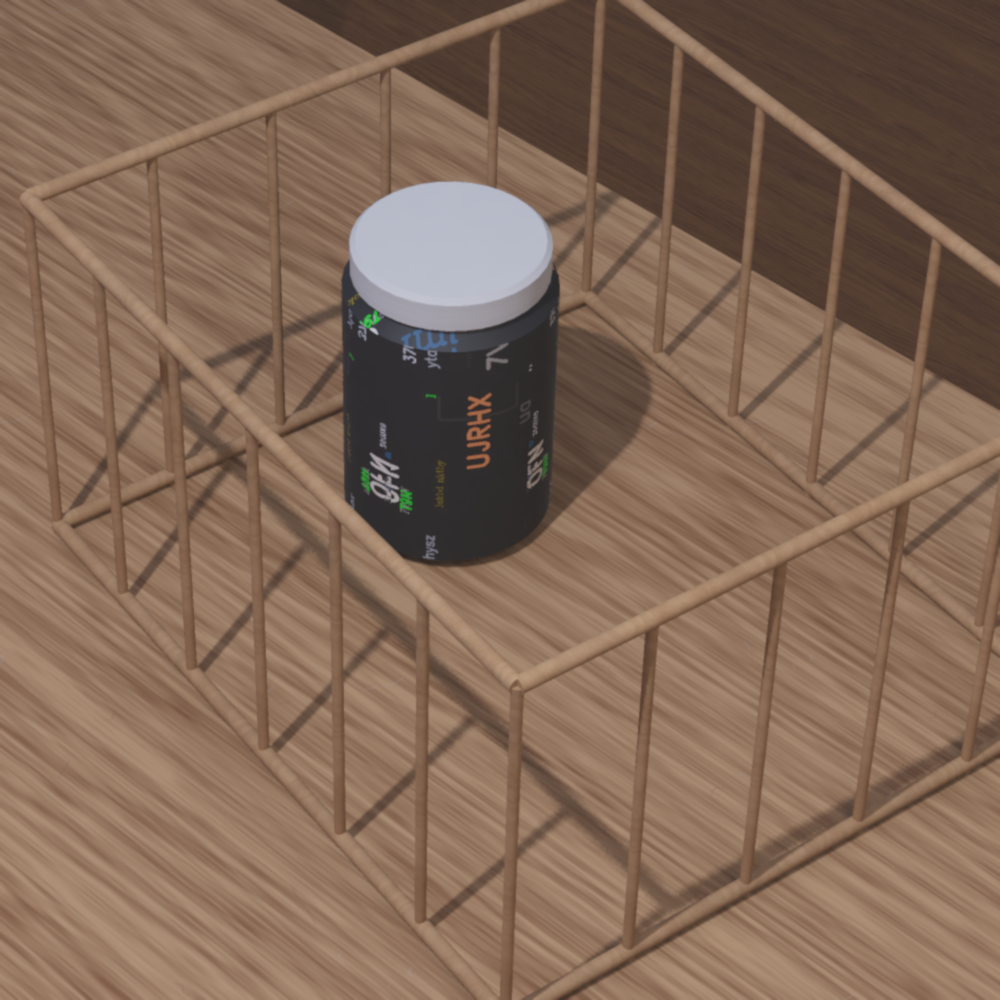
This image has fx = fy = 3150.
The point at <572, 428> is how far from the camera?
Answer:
Roughly 1231mm from the viewpoint.
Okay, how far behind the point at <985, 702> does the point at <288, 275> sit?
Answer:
Just about 176mm.
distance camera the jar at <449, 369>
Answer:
Approximately 1103mm.
